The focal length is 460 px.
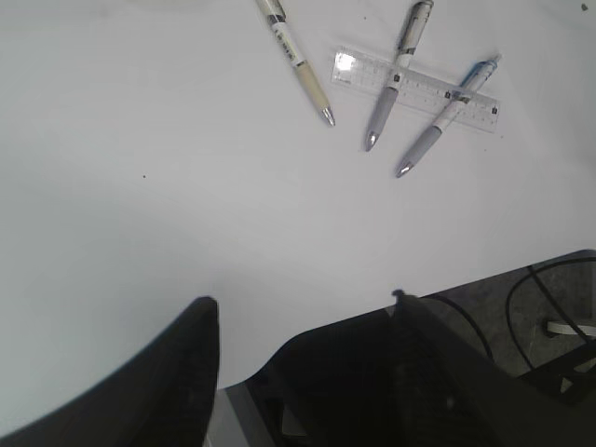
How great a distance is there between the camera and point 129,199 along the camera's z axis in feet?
1.08

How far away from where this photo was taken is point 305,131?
367 millimetres

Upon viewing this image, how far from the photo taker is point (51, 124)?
0.31 metres

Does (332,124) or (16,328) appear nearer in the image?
(16,328)

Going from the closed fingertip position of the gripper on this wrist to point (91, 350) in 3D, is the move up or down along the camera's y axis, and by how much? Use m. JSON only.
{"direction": "down", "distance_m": 0.068}

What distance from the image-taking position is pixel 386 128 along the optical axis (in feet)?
1.28

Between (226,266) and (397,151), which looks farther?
(397,151)

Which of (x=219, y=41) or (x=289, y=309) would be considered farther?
(x=289, y=309)

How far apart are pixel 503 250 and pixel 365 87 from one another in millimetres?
204

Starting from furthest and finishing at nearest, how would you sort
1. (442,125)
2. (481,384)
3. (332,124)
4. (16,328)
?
(442,125), (332,124), (16,328), (481,384)

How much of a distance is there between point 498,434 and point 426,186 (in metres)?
0.36

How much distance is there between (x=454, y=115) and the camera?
0.40m

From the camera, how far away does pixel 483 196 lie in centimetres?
42.5

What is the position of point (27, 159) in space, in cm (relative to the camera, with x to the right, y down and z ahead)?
(-18.1, -3.3, 30.8)

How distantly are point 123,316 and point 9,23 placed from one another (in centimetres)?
21.0

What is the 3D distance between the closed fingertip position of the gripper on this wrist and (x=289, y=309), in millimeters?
255

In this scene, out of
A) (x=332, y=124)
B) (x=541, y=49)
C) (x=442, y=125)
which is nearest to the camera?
(x=332, y=124)

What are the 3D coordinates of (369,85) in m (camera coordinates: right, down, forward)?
(0.058, -0.102, 0.379)

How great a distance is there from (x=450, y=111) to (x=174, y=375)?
36.8cm

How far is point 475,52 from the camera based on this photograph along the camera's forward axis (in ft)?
1.36

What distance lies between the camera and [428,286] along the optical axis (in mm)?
411

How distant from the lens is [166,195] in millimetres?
336

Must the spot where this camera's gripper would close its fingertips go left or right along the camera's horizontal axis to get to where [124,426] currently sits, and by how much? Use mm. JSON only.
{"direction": "left", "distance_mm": 27}

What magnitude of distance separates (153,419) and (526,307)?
152.4cm

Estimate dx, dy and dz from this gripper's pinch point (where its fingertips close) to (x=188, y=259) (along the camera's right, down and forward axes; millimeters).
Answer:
(-85, 6, 223)

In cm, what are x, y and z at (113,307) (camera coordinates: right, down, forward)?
(-13.3, 7.1, 32.9)

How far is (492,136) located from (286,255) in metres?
0.22
